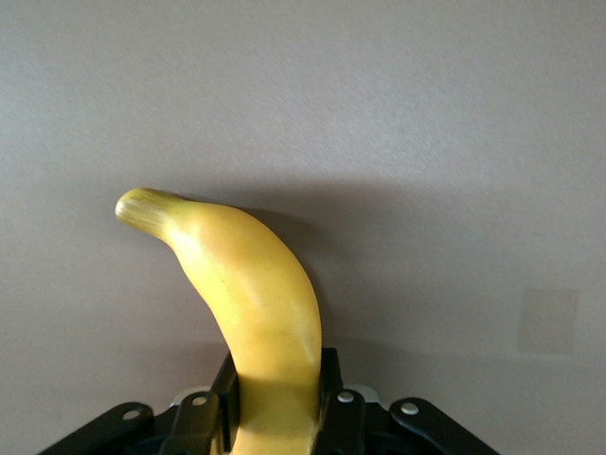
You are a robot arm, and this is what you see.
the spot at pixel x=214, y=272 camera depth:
12.6 centimeters
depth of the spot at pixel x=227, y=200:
15.9 centimeters
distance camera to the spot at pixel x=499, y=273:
15.6 centimeters
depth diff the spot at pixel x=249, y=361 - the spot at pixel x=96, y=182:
-3.5 centimeters
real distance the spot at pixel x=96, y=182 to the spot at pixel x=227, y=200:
6.0 centimeters
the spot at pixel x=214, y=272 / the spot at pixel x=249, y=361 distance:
3.3 centimeters
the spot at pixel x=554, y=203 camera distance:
15.0 centimeters
